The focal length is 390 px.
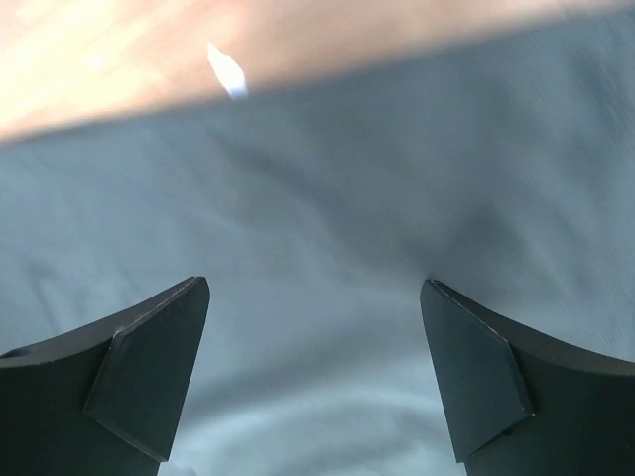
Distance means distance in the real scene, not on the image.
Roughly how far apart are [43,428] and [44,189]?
0.651 ft

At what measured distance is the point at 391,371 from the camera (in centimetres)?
19.0

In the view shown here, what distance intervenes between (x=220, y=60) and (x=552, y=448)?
0.158m

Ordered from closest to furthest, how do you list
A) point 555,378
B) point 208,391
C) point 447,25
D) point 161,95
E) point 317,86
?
point 555,378, point 447,25, point 317,86, point 161,95, point 208,391

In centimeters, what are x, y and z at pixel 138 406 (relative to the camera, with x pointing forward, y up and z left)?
(9.2, -4.0, 4.3)

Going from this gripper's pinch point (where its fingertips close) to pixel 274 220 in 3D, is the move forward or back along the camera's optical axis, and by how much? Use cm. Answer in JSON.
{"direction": "forward", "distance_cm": 2.6}

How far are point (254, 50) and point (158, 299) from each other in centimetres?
9.8

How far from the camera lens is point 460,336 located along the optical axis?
0.349ft

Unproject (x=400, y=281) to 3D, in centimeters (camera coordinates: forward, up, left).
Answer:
(16.7, -1.9, -3.5)

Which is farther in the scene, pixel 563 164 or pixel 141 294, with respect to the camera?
pixel 141 294

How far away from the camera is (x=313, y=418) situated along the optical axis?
0.737 feet

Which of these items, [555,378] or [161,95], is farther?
[161,95]

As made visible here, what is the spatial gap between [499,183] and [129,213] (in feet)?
0.579

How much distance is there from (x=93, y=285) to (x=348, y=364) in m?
0.164

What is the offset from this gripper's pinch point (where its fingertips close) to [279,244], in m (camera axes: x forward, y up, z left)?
(0.030, 0.015, 0.016)

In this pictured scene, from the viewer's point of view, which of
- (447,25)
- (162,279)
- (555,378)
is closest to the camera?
(555,378)

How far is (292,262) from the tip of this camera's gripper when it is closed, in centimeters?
3.4

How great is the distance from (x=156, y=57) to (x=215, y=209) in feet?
0.226

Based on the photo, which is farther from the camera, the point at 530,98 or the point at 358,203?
the point at 358,203

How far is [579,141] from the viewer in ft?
0.406

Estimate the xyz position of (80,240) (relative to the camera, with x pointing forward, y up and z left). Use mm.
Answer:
(225, -2, 139)

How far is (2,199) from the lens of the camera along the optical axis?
0.766 ft

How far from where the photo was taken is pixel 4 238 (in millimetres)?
249

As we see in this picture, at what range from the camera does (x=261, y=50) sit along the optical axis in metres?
0.145

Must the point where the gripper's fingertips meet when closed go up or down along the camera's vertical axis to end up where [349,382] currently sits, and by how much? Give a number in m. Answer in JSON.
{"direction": "down", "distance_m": 0.058}

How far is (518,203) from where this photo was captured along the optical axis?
5.44 inches

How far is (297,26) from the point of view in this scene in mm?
137
